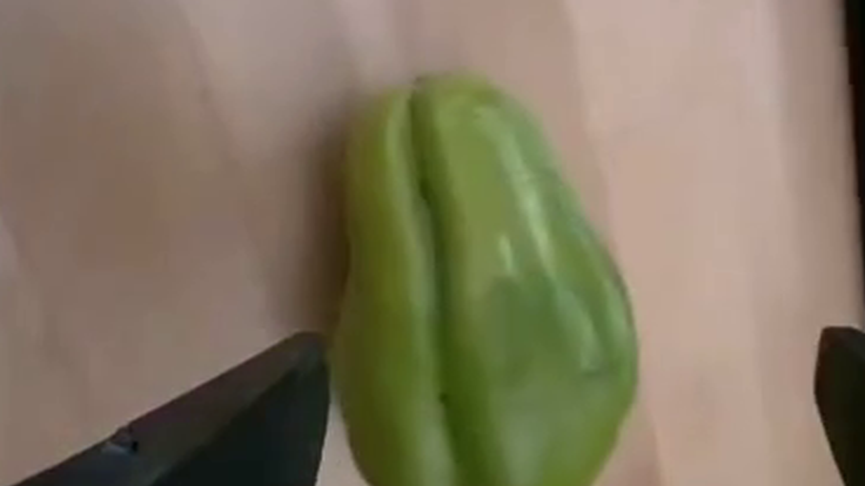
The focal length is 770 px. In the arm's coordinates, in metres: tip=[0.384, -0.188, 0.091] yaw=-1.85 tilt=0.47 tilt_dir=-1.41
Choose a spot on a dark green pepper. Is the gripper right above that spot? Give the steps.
Dark green pepper: pixel (483, 353)
Where the gripper would land: (444, 302)
Gap right in the picture: about 0.007 m
Gap up in the picture: about -0.010 m
Picture right, in the arm's axes = (cos(yaw), sin(yaw)) = (cos(-1.85), sin(-1.85)) = (-0.276, -0.961)
Picture up, in the arm's axes = (-sin(yaw), cos(yaw)) = (0.961, -0.276)
Move = gap right * picture right + gap up * picture up = 0.007 * (-0.276, -0.961) + (-0.010) * (0.961, -0.276) = (-0.012, -0.004) m
Target = tip + move = (0.384, -0.188) + (-0.012, -0.004) = (0.372, -0.192) m
Length of the move = sqrt((-0.012)^2 + (-0.004)^2) = 0.013 m
Lined up (within 0.02 m)? 0.013 < 0.02, so yes
